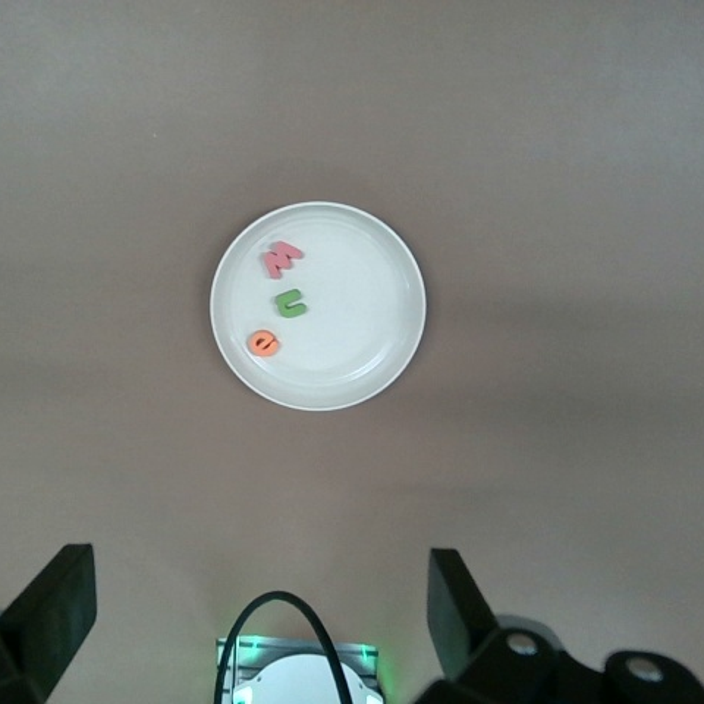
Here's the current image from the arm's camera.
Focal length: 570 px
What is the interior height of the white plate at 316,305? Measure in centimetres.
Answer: Approx. 1.9 cm.
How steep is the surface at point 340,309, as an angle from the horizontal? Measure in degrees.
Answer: Approx. 2°.
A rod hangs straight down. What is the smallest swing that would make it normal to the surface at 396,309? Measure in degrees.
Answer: Approx. 23°.
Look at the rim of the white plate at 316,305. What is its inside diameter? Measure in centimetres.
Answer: Approx. 18.7 cm.
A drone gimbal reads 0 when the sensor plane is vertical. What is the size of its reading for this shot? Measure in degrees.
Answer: Approx. 71°.
